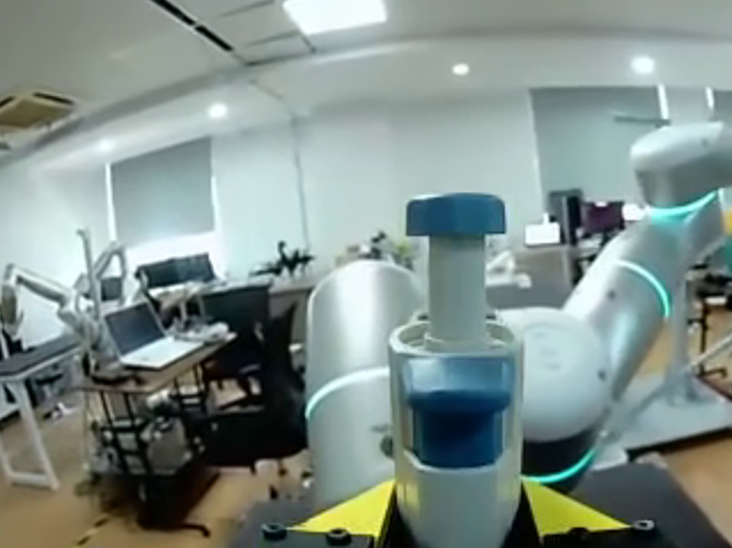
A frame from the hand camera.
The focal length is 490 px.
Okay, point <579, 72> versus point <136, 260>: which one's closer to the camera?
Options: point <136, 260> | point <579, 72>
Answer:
point <579, 72>
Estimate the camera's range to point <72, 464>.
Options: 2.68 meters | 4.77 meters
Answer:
2.68 meters
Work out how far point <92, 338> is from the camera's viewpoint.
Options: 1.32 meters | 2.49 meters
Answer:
2.49 meters
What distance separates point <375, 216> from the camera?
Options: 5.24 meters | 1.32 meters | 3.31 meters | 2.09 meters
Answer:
5.24 meters
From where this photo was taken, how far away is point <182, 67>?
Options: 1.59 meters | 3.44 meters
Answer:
3.44 meters
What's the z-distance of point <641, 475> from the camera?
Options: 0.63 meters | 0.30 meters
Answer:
0.63 meters
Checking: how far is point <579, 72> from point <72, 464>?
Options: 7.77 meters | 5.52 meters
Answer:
5.52 meters
